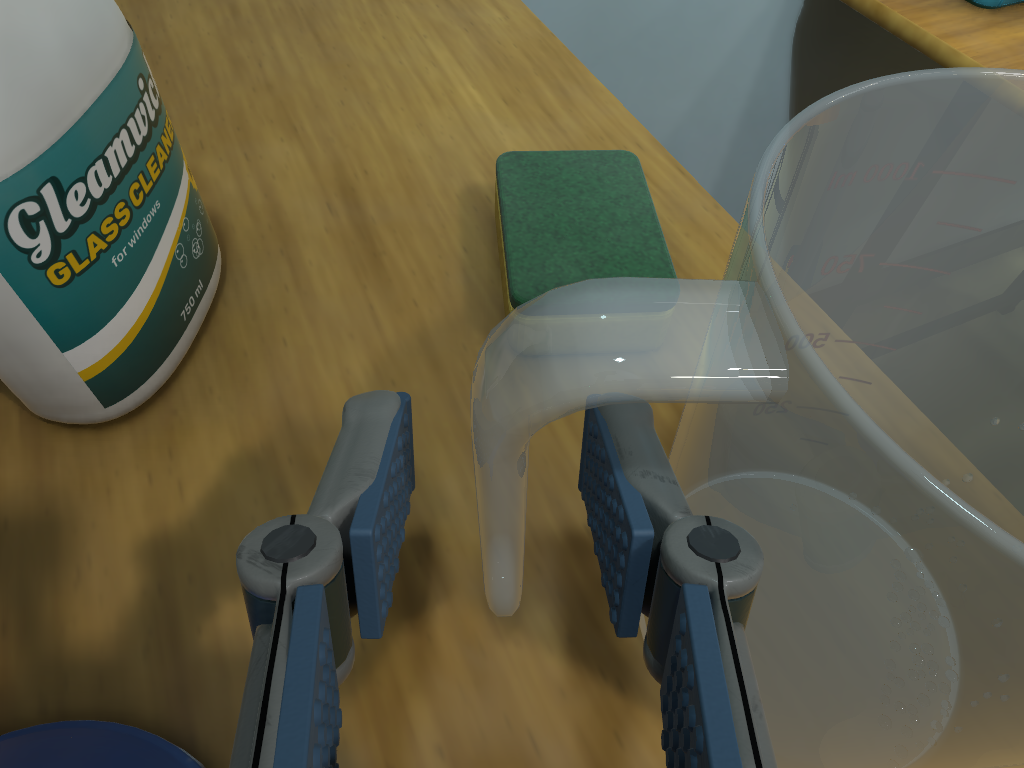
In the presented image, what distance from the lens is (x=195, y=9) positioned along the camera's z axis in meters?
0.434

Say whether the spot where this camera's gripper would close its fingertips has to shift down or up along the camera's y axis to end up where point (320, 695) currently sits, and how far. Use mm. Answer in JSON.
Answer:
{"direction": "down", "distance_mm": 19}

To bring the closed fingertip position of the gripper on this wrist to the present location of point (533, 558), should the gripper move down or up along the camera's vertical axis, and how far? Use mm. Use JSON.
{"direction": "down", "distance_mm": 38}

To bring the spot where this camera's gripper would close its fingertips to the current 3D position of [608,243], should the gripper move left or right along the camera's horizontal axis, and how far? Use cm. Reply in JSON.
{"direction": "right", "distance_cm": 4.1}

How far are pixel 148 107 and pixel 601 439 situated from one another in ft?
0.636

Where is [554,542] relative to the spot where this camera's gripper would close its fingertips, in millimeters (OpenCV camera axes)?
(17, 34, 90)

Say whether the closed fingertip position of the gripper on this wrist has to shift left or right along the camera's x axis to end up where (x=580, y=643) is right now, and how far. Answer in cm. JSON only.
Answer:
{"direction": "right", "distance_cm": 2.3}

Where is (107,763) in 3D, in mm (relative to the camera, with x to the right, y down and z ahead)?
(-99, 93, 166)

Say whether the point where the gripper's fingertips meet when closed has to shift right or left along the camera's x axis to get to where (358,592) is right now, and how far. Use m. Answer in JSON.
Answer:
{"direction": "left", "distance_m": 0.022}

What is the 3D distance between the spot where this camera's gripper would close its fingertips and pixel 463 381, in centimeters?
13.1

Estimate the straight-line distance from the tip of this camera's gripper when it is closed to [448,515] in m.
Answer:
0.100

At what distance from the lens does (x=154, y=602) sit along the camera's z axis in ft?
0.682

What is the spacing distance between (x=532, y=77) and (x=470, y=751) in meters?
0.356

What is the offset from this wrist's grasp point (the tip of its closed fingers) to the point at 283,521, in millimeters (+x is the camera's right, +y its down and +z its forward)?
(-32, 2, -32)

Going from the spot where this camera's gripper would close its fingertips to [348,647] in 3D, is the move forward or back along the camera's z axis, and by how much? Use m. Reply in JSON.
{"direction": "back", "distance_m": 0.028}

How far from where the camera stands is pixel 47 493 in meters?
0.228

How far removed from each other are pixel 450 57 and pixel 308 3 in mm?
115

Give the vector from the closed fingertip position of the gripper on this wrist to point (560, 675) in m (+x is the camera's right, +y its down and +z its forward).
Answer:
(0.017, 0.067, 0.065)

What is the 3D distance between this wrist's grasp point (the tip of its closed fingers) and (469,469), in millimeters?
107

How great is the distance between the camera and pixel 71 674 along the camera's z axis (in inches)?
7.66
